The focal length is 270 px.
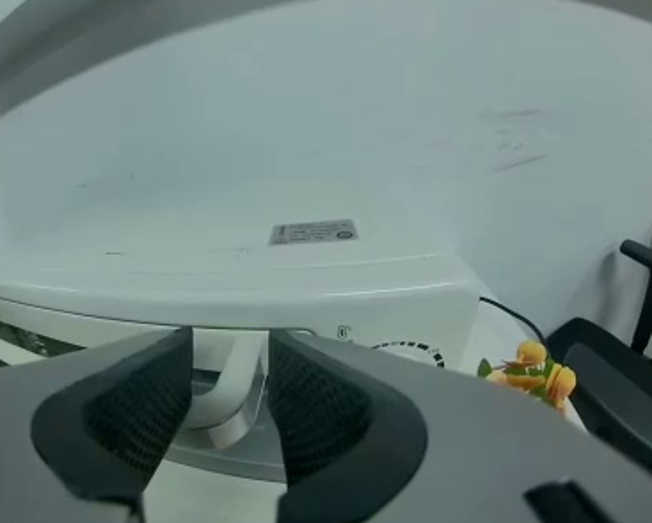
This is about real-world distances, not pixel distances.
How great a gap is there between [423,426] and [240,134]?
1.734 ft

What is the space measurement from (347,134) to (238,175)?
0.23 meters

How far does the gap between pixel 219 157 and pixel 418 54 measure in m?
0.44

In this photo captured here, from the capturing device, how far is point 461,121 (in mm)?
496

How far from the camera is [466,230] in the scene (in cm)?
60.6

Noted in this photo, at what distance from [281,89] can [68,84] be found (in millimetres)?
541

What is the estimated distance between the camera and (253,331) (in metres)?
0.12

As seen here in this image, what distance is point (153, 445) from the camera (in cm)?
7.2

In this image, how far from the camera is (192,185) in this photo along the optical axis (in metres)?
0.51

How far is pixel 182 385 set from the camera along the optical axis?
93mm

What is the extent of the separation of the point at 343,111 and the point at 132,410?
1.733ft

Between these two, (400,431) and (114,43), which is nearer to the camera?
(400,431)

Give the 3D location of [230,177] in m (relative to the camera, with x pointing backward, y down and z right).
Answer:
(-0.507, -0.172, -0.192)

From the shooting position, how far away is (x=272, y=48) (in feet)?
1.30

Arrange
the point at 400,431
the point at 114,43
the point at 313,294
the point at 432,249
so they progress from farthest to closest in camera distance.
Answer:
the point at 114,43 → the point at 432,249 → the point at 313,294 → the point at 400,431

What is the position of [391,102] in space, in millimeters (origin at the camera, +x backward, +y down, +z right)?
(-468, -288, 140)

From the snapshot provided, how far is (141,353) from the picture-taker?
0.08 m

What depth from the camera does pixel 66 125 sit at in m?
0.40

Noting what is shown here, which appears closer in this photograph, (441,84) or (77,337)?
(77,337)

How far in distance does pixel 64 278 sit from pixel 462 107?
2.126 ft

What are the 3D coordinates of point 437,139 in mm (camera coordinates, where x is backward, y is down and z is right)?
(-509, -226, 232)

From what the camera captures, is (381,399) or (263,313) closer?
(381,399)

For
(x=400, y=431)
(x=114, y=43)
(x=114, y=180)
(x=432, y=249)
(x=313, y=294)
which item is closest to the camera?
(x=400, y=431)
